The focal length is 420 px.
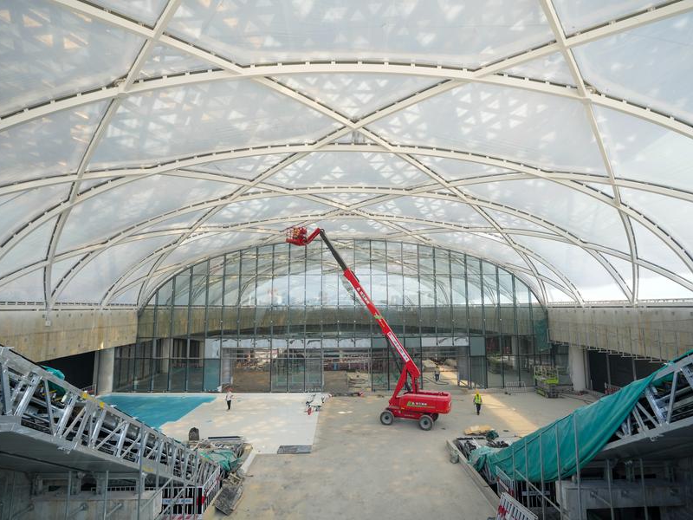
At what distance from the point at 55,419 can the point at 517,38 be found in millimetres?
13781

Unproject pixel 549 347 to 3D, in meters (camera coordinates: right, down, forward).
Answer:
(17.64, 7.56, 36.55)

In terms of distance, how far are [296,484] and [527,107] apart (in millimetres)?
15646

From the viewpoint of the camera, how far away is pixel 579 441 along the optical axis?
10.7 meters

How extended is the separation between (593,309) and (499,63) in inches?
943

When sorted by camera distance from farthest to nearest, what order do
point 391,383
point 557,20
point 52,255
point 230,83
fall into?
point 391,383, point 52,255, point 230,83, point 557,20

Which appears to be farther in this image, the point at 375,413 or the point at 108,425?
the point at 375,413

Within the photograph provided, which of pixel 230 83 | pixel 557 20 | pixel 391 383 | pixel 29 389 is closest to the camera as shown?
pixel 29 389

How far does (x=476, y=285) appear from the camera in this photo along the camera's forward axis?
3671 cm

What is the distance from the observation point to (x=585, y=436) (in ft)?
34.2

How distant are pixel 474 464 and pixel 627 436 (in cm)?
900

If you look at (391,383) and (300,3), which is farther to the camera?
(391,383)

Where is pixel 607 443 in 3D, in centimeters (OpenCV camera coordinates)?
(626, 439, 1008)

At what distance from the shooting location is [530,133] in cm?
1498

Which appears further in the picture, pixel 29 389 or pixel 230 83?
pixel 230 83

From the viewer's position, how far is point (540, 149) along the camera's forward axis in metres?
16.1

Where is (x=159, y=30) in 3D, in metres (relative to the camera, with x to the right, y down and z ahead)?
(-4.25, -5.22, 9.64)

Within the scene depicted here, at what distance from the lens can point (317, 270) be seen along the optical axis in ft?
118

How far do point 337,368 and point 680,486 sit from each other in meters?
25.3

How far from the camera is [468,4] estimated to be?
9515 mm

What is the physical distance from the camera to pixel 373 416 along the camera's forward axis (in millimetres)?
26192

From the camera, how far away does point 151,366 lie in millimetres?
35382

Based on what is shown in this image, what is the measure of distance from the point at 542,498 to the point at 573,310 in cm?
2393
